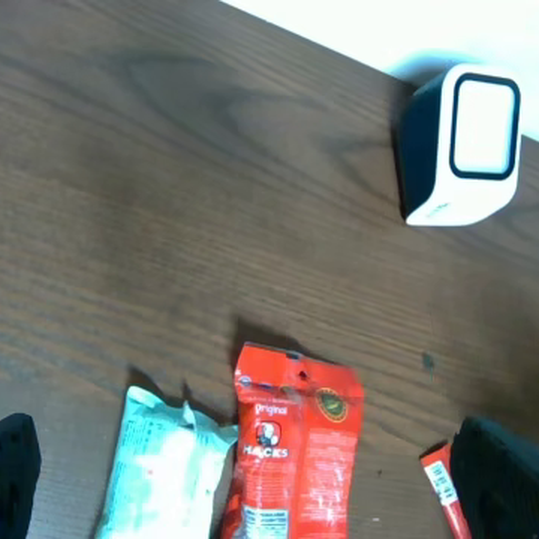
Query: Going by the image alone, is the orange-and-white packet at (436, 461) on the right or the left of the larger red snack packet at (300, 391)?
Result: right
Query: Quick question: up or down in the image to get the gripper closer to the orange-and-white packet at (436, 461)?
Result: down
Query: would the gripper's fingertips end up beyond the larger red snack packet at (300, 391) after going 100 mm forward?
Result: No
